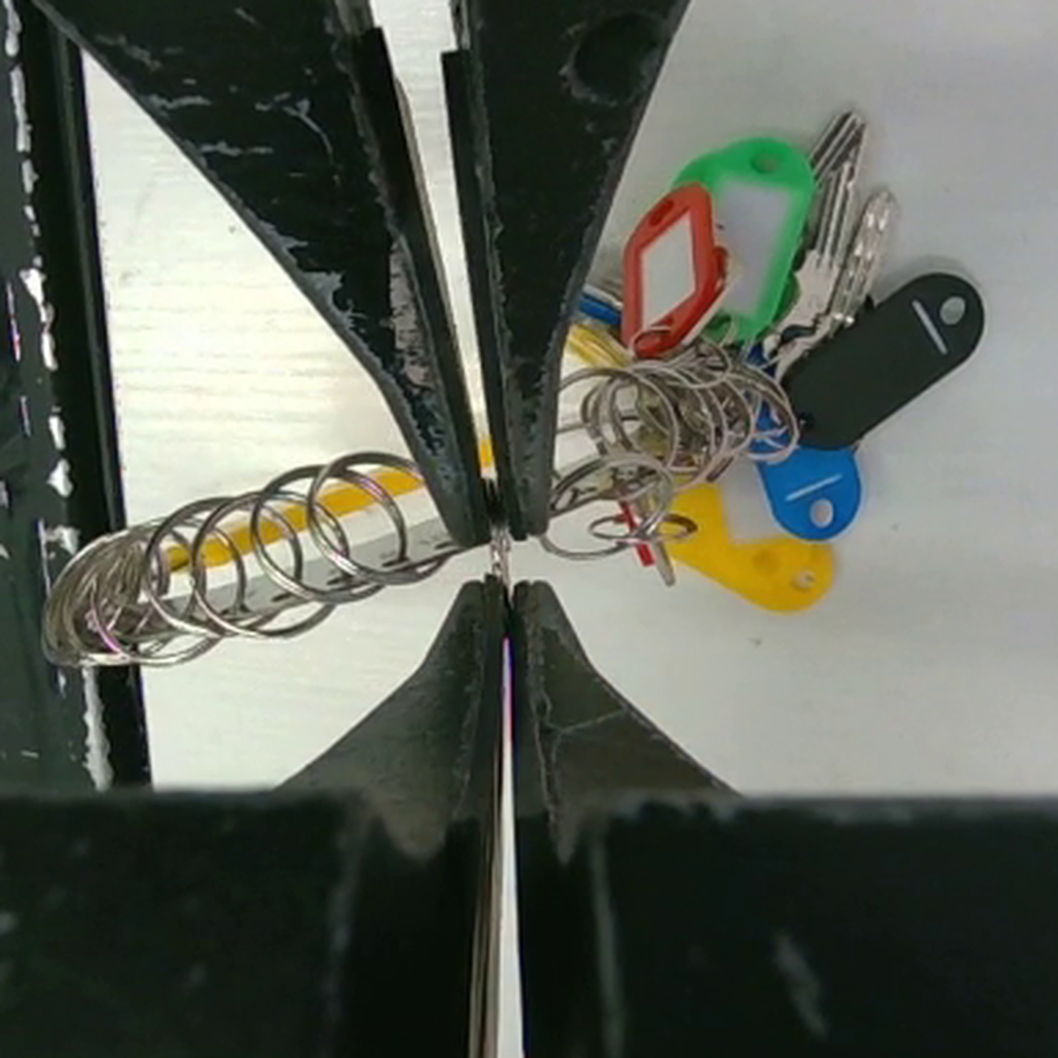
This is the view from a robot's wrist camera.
(1) Should a gripper that must stay clear of the green tag located at 759,182 avoid moving right from the black tag located at 919,333, as seen by the camera?
Solution: no
(2) If the aim is to nudge the green tag located at 759,182 so it ends up nearer the black tag located at 919,333, should the gripper contact the green tag located at 759,182 on its right or left side from the camera's perspective?
Solution: left
(3) Which way should the camera pan to push the blue tag located at 814,485 further from the centre of the view, left or right?
Solution: left
